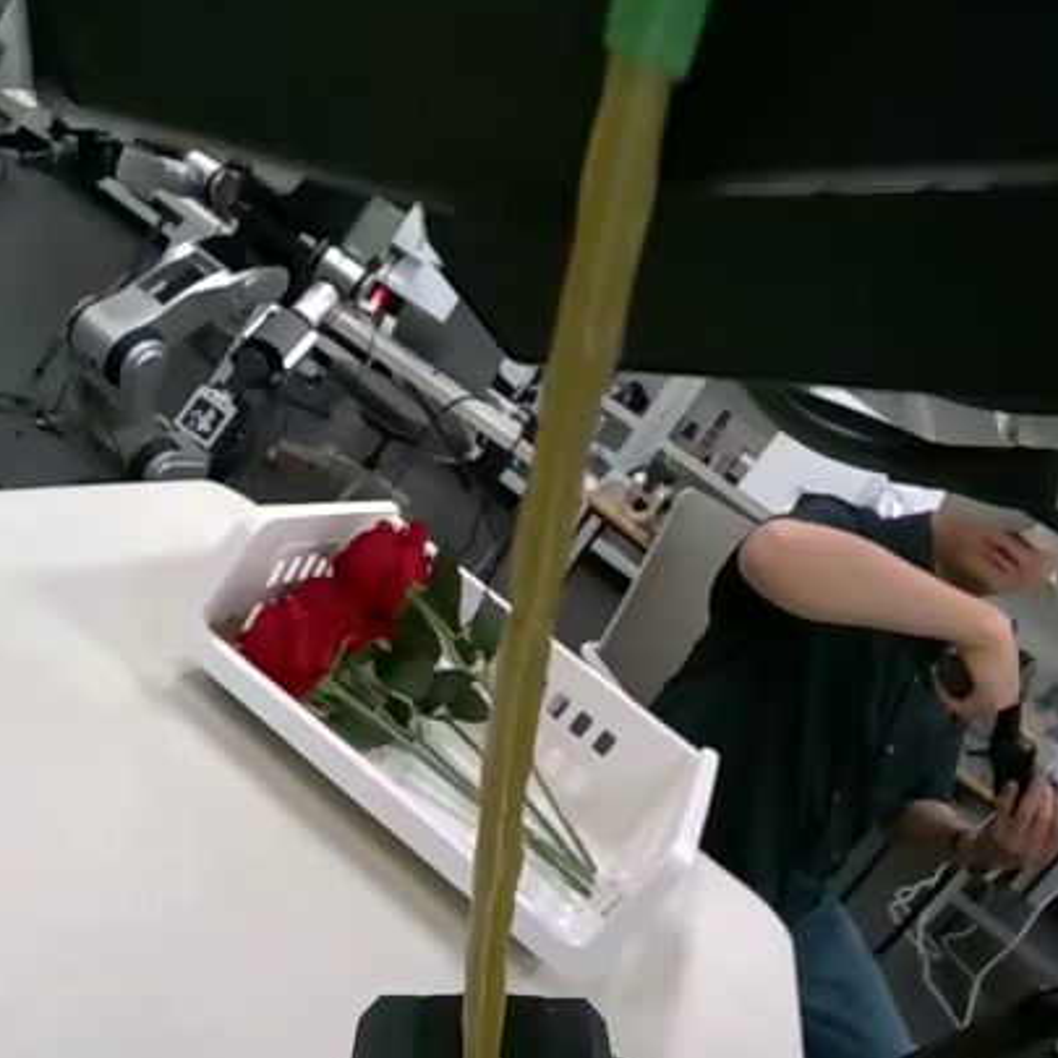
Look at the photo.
**Question:** Could you tell me the width of the red flowers in centimetres?
**Answer:** 6.6 centimeters

**Question:** Could you estimate how far the red flowers is from the camera in centimetres?
**Answer:** 75.0 centimeters

